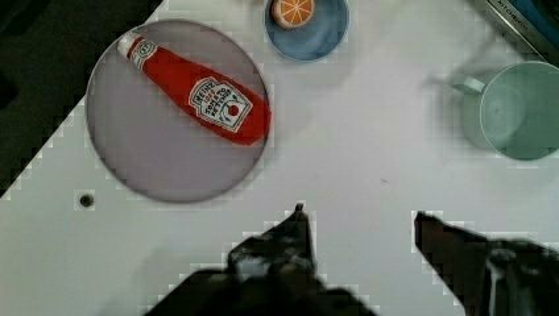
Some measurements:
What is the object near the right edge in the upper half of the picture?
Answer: It is a pale green mug with a handle.
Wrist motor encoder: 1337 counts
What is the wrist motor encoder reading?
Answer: 1337 counts
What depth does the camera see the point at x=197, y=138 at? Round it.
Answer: about 55 centimeters
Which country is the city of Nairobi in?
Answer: Kenya
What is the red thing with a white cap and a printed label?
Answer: A ketchup bottle
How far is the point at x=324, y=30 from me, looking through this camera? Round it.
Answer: about 54 centimeters
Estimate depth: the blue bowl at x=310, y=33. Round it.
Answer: about 54 centimeters
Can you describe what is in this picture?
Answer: A ketchup bottle lies on a round plate on a white table, with a small blue bowl holding an orange slice-like item, a pale green mug, and dark gripper fingers at the bottom.
